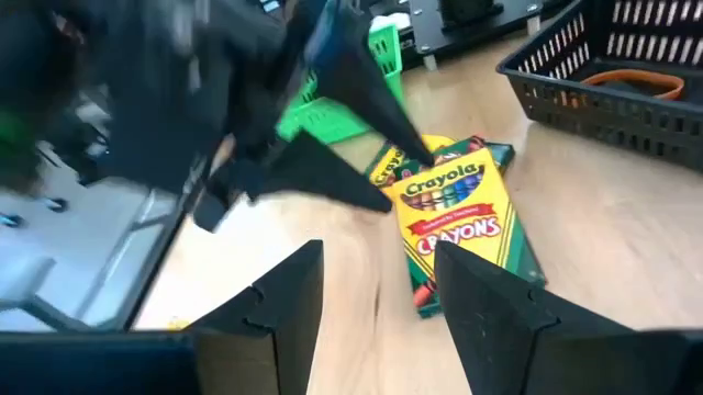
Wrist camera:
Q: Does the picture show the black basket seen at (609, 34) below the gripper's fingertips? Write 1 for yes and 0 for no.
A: 0
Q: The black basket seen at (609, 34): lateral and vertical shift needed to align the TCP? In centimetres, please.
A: Right by 19.1 cm and up by 7.6 cm
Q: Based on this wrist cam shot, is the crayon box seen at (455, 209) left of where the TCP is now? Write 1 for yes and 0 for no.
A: 0
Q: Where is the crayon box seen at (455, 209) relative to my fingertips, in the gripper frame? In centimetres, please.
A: Right by 5.7 cm, down by 3.3 cm and forward by 11.6 cm
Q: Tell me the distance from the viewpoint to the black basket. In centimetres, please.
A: Around 27.6 cm
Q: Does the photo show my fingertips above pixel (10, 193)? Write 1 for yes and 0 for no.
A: 0
